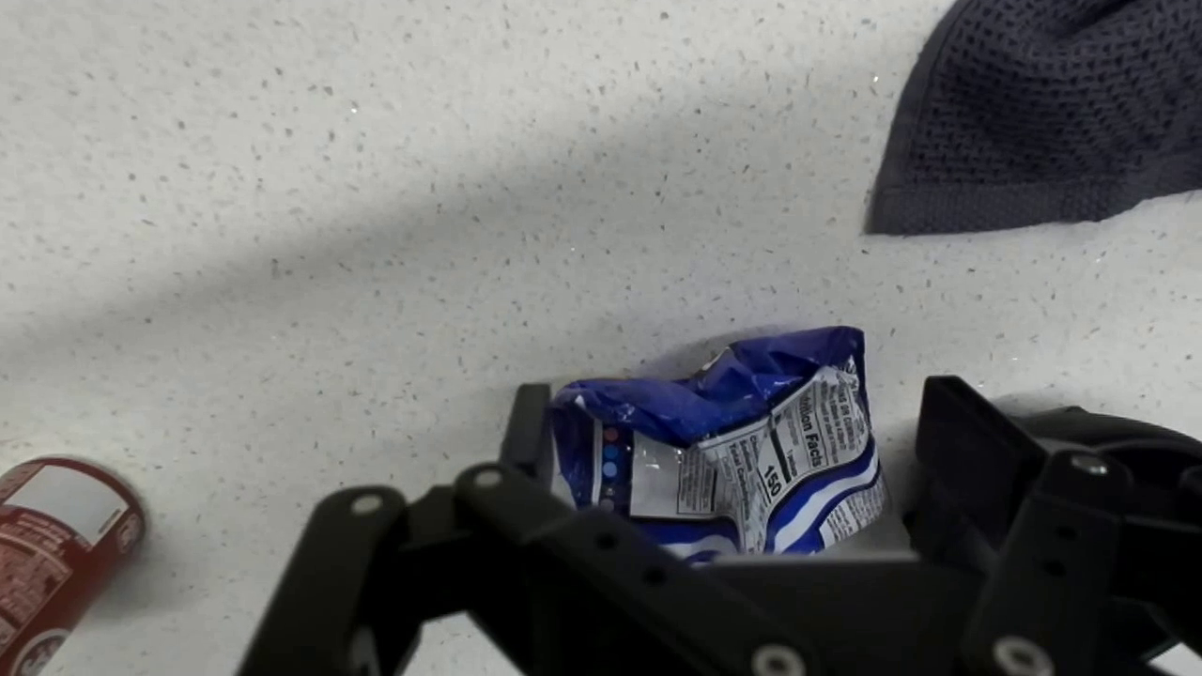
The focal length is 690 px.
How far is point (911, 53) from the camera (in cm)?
22.6
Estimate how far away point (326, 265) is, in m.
0.245
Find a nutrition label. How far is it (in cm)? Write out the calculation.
Pixel: (803, 448)
Endpoints: (729, 497), (866, 415)
Apparent size = √((866 − 729)² + (497 − 415)²) = 160 px
Physical size ≈ 5.7 cm
Distance from the camera = focal length × physical size ÷ apparent size = 690 × 5.7 ÷ 160 = 24.6 cm
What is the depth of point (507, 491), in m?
0.113
